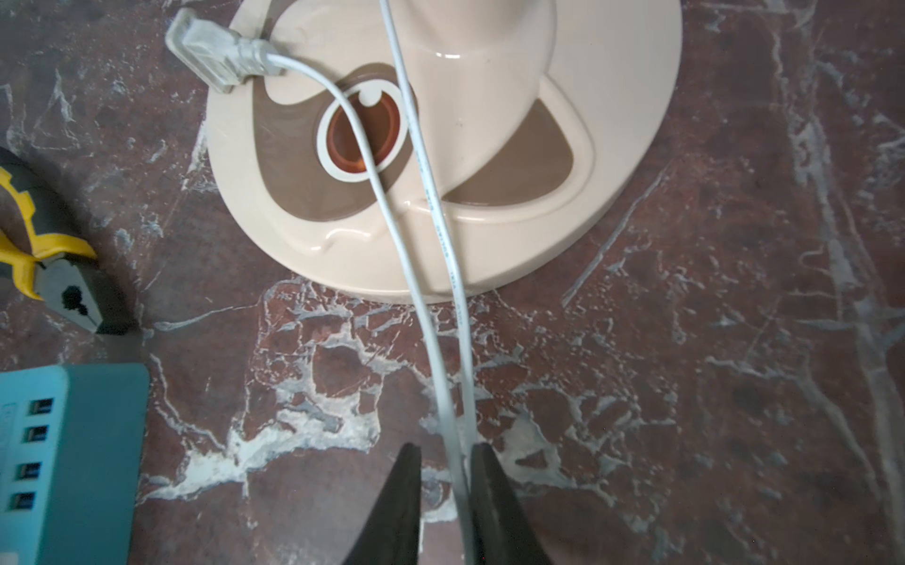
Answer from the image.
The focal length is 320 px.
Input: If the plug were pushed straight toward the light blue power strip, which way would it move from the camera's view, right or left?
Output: Left
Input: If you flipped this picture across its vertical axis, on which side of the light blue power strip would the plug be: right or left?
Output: Left
